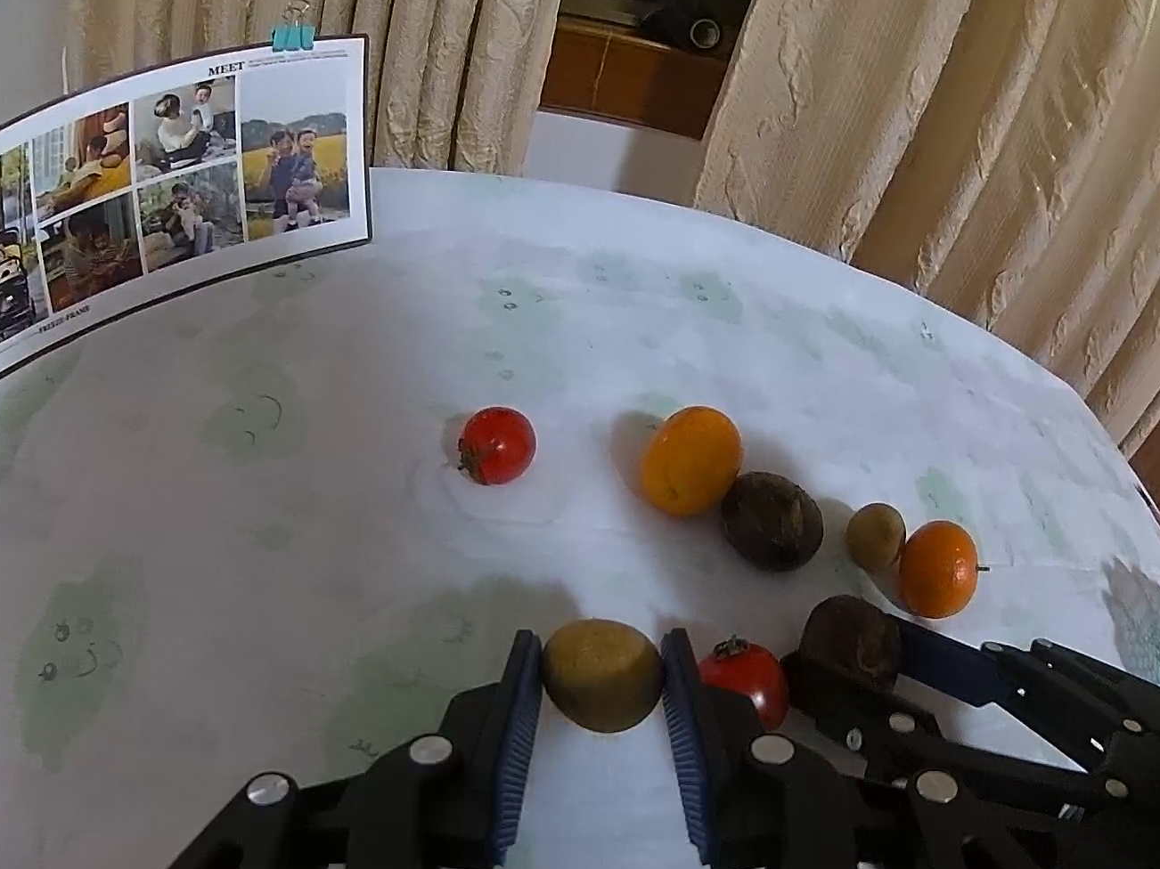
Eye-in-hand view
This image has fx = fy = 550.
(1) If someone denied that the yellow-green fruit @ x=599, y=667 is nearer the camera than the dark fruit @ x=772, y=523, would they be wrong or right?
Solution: wrong
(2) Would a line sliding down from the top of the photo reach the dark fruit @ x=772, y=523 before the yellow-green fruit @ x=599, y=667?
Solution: yes
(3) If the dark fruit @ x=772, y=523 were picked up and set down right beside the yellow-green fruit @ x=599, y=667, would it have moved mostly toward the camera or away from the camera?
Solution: toward the camera
